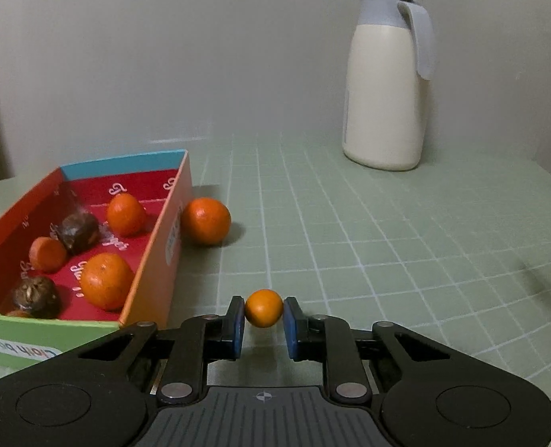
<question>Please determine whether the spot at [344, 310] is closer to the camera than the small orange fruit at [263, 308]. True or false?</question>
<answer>False</answer>
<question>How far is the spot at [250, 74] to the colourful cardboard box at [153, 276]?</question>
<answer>About 40.8 centimetres</answer>
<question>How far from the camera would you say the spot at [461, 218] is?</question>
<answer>About 29.6 centimetres</answer>
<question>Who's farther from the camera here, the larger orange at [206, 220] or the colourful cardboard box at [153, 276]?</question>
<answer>The larger orange</answer>
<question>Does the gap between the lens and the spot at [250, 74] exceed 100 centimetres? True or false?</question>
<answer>False</answer>
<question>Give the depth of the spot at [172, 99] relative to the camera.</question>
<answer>About 46.1 centimetres</answer>
